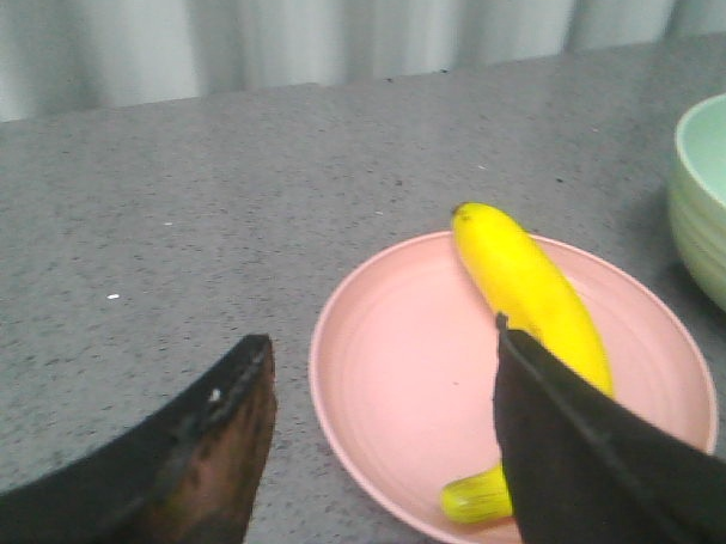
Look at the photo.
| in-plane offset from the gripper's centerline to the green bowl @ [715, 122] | Right: 208 mm, up: 7 mm. |
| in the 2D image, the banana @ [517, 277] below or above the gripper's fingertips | Above. |
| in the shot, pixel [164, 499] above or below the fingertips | Below. |
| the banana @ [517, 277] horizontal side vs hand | Right. |
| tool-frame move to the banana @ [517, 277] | Right: 76 mm, down: 64 mm, forward: 195 mm. |
